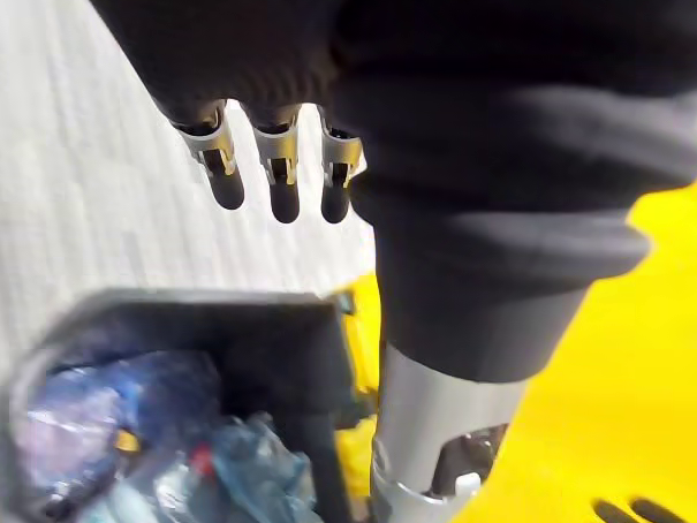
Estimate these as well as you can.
Operator: Taking 30 inches as the threshold, is the surface at [95, 482] beyond it from the camera?
Robot: No.
Operator: How far does the camera sit from the surface at [462, 349]? No need to be exact. Use a full sentence.
Robot: Looking through the camera, the surface at [462, 349] is about 4 inches away.
Operator: How much distance separates the camera from the surface at [22, 80]? No need to be exact. Use a full sentence.
Robot: The range from the camera to the surface at [22, 80] is 21 inches.
